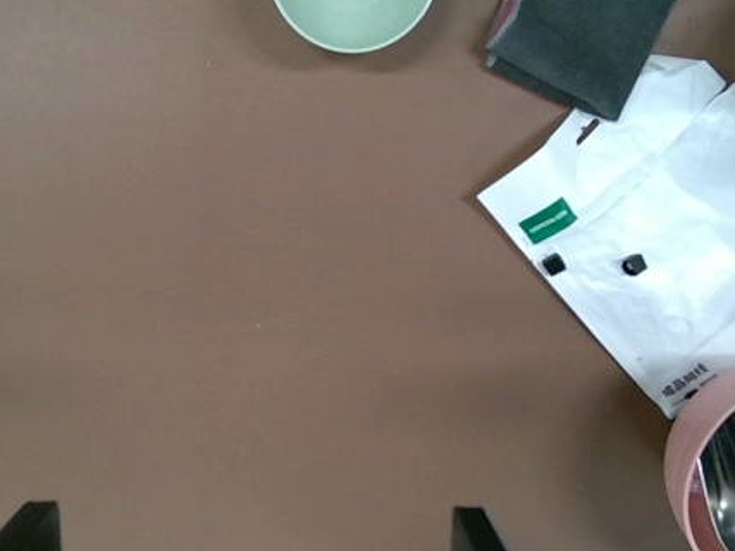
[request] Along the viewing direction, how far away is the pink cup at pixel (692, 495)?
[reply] Close to 575 mm.
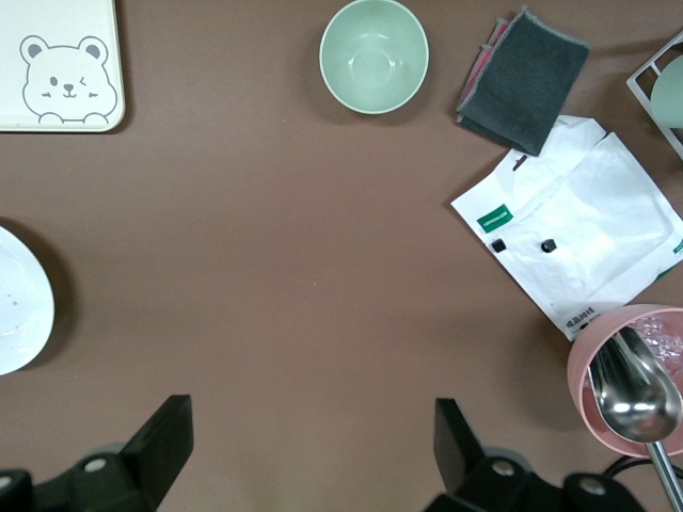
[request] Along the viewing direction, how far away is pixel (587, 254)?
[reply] Close to 540 mm.
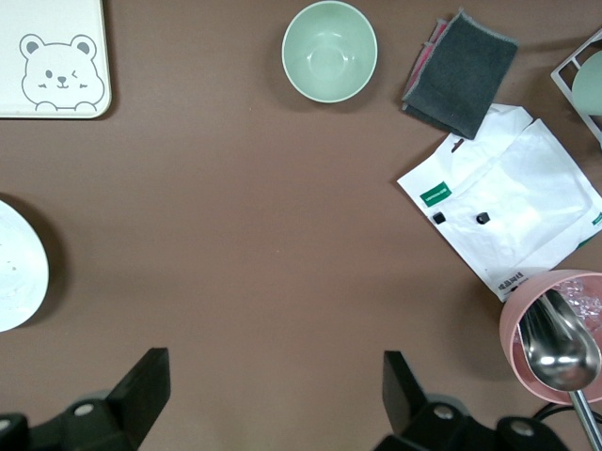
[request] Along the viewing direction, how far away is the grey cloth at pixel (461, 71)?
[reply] Close to 491 mm.
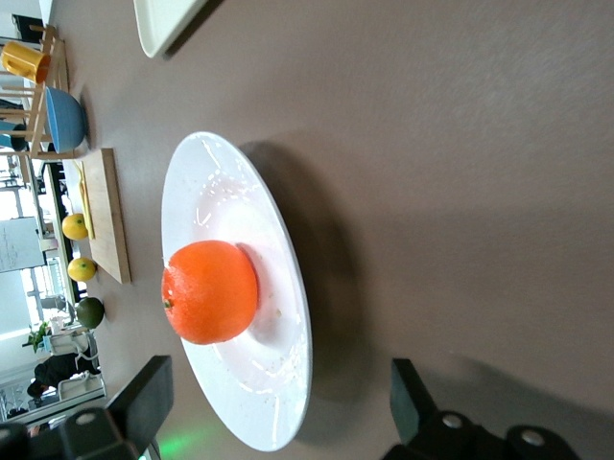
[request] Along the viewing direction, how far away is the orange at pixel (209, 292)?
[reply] Close to 238 mm.
